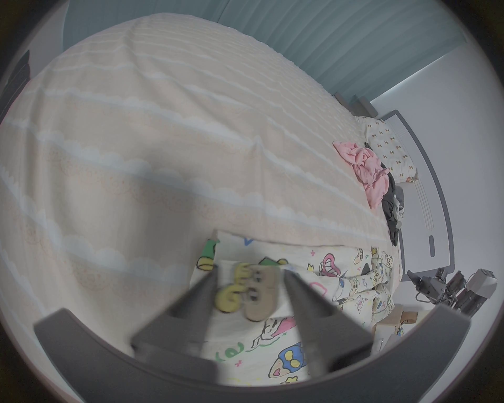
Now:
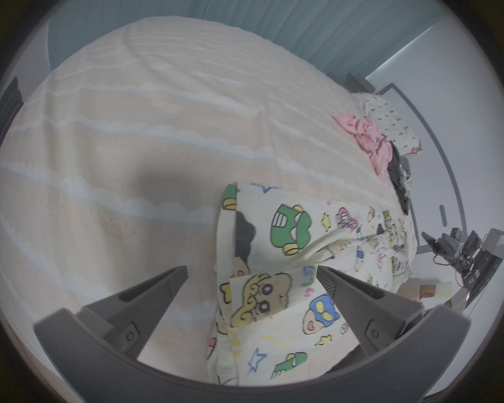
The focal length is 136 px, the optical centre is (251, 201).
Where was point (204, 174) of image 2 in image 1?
[180, 226]
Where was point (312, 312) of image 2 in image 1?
[281, 361]
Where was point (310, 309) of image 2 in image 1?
[279, 358]
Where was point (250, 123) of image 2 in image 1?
[241, 158]
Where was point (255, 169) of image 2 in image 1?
[238, 220]
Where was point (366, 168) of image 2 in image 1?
[361, 202]
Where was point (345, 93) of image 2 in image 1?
[348, 116]
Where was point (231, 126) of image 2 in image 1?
[219, 162]
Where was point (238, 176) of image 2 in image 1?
[219, 226]
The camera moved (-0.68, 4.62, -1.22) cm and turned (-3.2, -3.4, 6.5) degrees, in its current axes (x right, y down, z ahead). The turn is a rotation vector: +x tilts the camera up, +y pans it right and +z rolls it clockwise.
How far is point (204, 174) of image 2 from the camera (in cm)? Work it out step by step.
Match in image 1: (180, 226)
Lens distortion: too large to triangulate
Estimated depth ≈ 12.2 cm
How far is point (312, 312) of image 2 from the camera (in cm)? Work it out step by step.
Match in image 1: (281, 361)
Lens distortion: too large to triangulate
Estimated depth ≈ 10.3 cm
